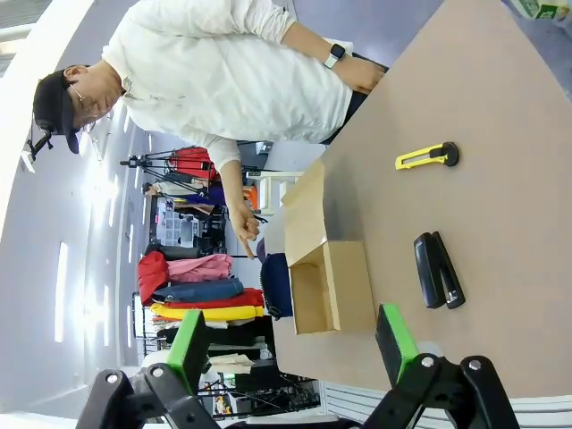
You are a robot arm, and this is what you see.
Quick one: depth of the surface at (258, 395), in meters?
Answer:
3.178 m.
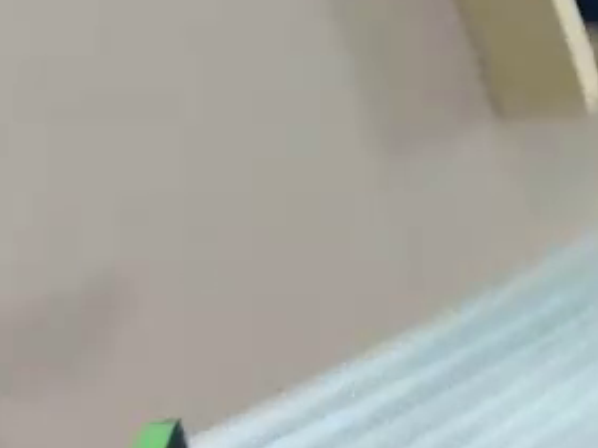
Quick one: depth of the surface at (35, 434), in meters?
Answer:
0.393 m.
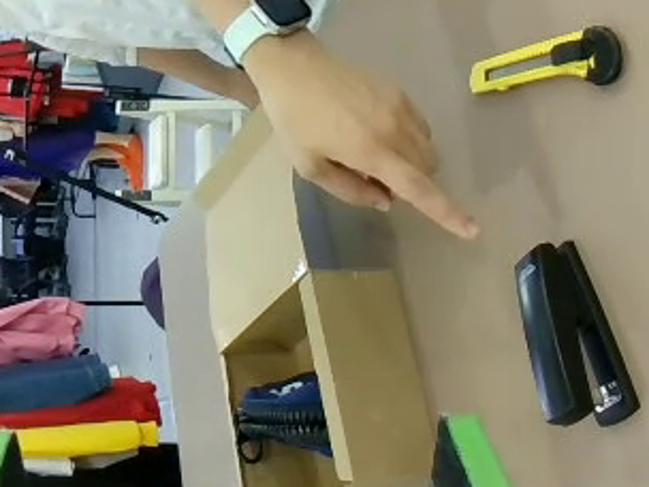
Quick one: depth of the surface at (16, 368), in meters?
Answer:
2.163 m.
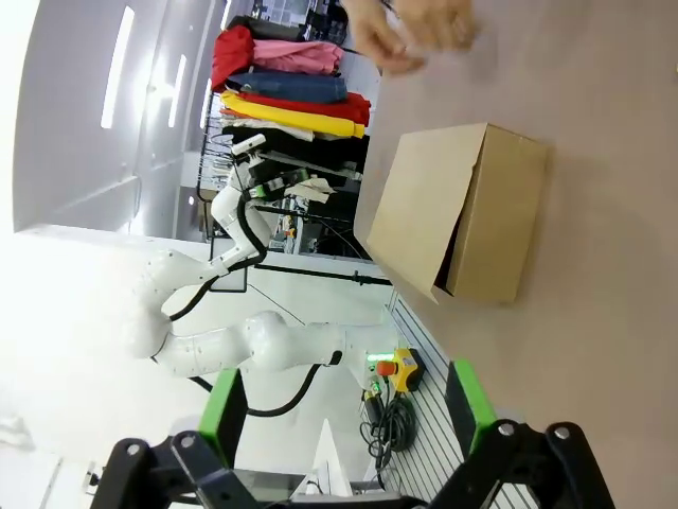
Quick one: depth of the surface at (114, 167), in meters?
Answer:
3.327 m.
